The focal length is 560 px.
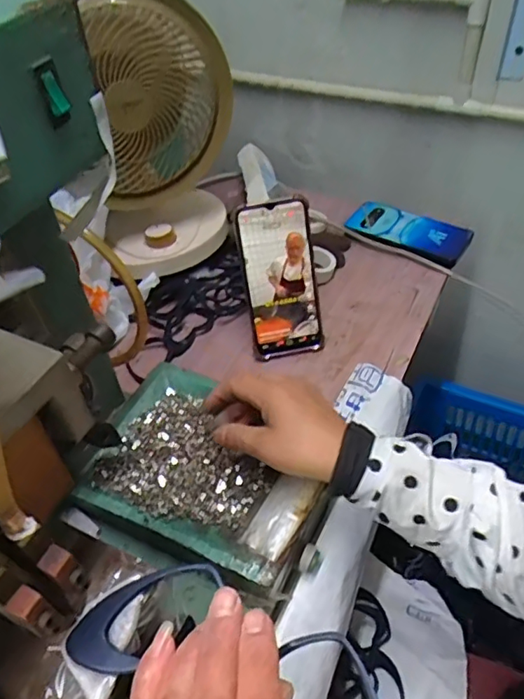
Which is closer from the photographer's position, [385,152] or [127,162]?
[127,162]

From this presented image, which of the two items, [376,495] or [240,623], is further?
[376,495]

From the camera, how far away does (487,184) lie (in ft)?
3.068

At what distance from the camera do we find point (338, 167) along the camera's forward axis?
106.8 centimetres

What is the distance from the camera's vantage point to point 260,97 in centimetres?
102.2

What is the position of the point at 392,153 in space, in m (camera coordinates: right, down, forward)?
(0.233, -0.351, 0.998)

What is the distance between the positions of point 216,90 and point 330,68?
48.5cm

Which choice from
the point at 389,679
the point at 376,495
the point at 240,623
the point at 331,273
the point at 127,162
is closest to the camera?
the point at 240,623

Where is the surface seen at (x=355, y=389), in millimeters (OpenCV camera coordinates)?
(98, 42, 585)

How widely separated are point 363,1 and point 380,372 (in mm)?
545

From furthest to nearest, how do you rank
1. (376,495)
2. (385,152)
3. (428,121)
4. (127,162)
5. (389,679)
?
(385,152), (428,121), (127,162), (389,679), (376,495)

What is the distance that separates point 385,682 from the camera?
52.9cm

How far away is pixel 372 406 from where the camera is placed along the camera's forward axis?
1.891ft

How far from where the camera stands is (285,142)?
3.482 ft

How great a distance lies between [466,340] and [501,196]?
42.5 centimetres

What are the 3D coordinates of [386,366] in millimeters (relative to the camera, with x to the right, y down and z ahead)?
(138, 19, 620)

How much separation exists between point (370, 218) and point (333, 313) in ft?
0.605

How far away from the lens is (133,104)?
1.908 feet

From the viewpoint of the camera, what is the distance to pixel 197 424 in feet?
1.579

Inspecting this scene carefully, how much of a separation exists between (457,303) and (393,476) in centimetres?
90.6

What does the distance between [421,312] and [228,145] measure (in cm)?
59.1

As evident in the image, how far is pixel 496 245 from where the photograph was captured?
105.0 centimetres
